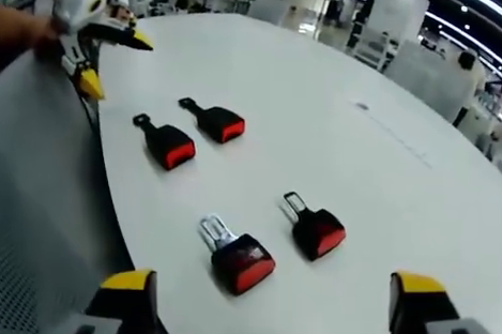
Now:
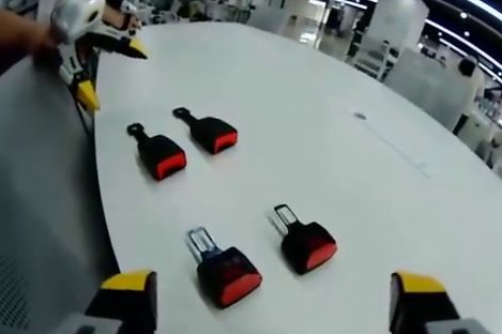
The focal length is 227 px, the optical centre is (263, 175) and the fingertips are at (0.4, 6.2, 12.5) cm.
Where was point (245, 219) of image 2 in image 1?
[256, 207]
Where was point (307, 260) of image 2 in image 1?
[318, 246]
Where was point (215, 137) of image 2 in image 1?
[223, 127]
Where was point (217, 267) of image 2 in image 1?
[231, 254]
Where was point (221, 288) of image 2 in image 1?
[235, 275]
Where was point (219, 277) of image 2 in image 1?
[234, 264]
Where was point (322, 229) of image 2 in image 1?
[331, 216]
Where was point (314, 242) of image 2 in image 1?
[323, 229]
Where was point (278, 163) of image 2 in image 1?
[285, 151]
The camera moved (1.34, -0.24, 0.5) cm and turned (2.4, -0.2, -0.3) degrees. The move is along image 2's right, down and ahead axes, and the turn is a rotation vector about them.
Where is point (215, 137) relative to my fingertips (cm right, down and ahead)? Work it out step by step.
Same point in image 1: (223, 127)
Lens distortion: small
Without the rotation = (223, 127) rotated by (-2.4, 0.2, 0.3) degrees = (224, 137)
Parallax in x = 224 − 215 = 9 px, too small to triangulate
Depth ≈ 32.1 cm
Right of the camera ≈ -6.9 cm
Down from the camera ≈ -5.6 cm
Offset = (right, down, depth) − fingertips = (-6.9, -5.6, 32.1) − (0.4, 6.2, 12.5) = (-7.3, -11.8, 19.6) cm
Between the fingers? no
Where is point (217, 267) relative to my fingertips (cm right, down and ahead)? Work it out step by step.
Same point in image 1: (231, 254)
Lens distortion: too large to triangulate
Depth ≈ 19.1 cm
Right of the camera ≈ -4.1 cm
Down from the camera ≈ 8.3 cm
Offset = (right, down, depth) − fingertips = (-4.1, 8.3, 19.1) − (0.4, 6.2, 12.5) = (-4.5, 2.1, 6.6) cm
Between the fingers? no
